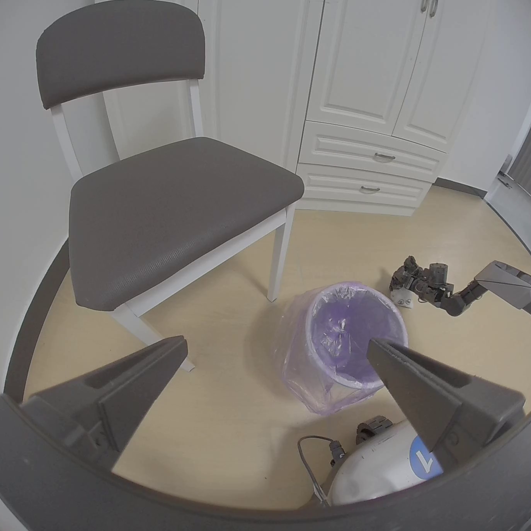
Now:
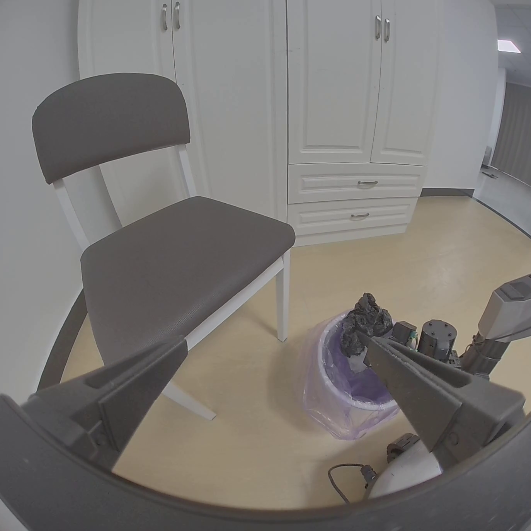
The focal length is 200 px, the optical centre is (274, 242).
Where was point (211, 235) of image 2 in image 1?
[212, 175]
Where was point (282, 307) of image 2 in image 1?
[277, 265]
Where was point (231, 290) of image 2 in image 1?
[226, 233]
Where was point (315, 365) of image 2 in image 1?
[302, 330]
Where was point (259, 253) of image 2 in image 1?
[262, 199]
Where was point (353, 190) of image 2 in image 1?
[369, 161]
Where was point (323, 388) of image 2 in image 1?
[307, 355]
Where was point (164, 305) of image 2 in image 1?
[150, 240]
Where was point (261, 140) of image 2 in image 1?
[280, 90]
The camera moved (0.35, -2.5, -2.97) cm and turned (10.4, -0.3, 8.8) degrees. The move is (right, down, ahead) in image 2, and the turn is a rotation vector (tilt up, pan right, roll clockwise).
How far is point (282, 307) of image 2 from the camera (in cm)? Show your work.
Match in image 1: (277, 265)
Lens distortion: small
Without the rotation = (277, 265) rotated by (-10.4, 0.3, -8.8) degrees = (285, 302)
Parallax in y = 302 - 307 = -5 px, too small to triangulate
Depth ≈ 53.0 cm
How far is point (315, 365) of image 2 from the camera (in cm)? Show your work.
Match in image 1: (302, 330)
Lens distortion: too large to triangulate
Depth ≈ 36.4 cm
